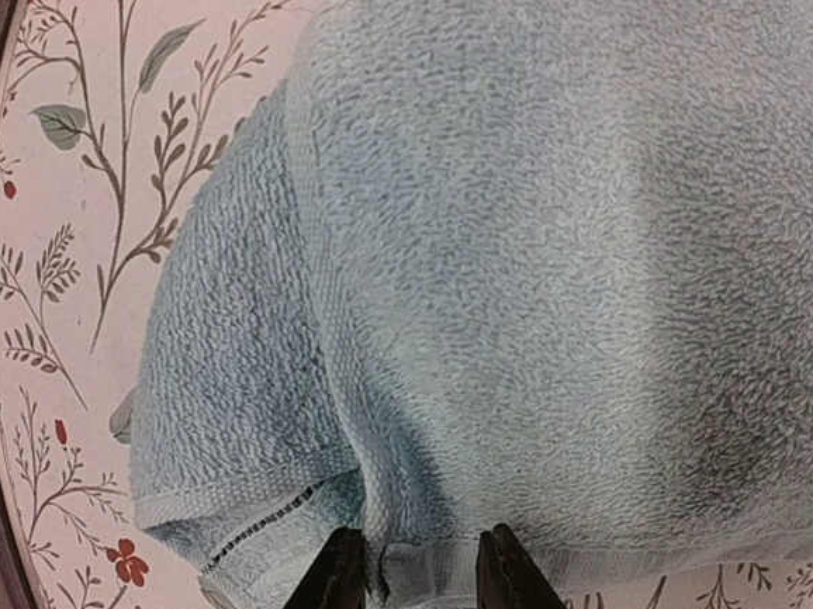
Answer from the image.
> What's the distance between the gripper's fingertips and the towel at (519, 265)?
That's about 2.4 in.
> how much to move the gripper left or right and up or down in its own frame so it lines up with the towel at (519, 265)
Move the gripper 0.7 in to the right and 2.2 in up.
